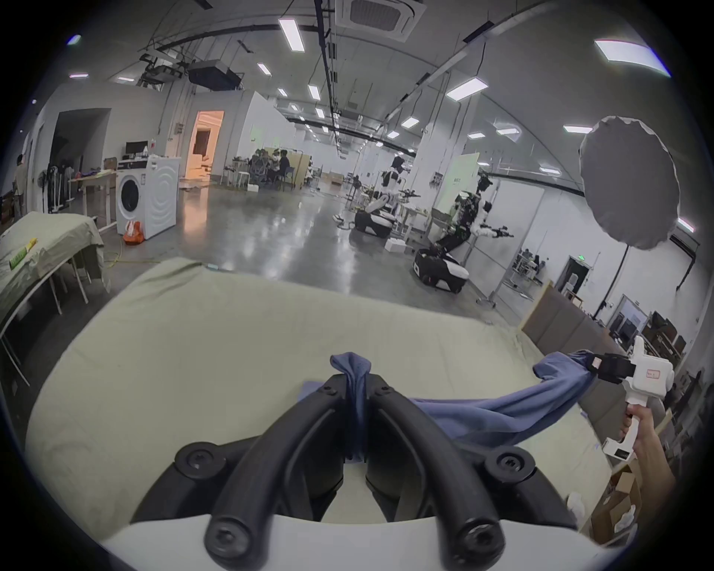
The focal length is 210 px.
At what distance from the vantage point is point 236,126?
4422 millimetres

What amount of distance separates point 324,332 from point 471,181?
3.713 meters

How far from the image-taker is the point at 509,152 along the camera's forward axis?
20.123 feet

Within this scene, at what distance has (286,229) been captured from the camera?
2.913 metres

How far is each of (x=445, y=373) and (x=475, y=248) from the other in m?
3.174

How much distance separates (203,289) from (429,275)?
2335 millimetres

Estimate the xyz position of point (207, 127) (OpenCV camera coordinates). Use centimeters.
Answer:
(-470.7, -502.8, 427.5)

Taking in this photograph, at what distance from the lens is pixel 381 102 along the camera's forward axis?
574.3 cm

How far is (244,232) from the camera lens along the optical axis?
7.880 feet

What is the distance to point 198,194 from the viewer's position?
353.6 centimetres

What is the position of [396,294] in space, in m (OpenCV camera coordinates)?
(0.396, 0.080, 2.098)

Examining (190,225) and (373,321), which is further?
(190,225)

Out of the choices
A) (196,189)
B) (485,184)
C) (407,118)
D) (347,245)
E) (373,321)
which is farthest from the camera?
(407,118)

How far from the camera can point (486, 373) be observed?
2.121 feet

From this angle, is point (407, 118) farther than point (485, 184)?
Yes

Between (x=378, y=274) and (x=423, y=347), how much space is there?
67.53 inches

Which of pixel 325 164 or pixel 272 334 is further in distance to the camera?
pixel 325 164

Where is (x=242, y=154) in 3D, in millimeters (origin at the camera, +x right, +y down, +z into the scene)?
(-3472, -4029, 5004)

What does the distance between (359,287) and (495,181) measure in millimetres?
2936

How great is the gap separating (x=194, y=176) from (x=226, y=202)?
3615 mm

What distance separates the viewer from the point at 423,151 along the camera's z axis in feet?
16.271

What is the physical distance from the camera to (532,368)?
2.414 ft

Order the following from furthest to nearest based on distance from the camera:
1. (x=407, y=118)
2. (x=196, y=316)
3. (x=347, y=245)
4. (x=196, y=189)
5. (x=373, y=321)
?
(x=407, y=118)
(x=196, y=189)
(x=347, y=245)
(x=373, y=321)
(x=196, y=316)
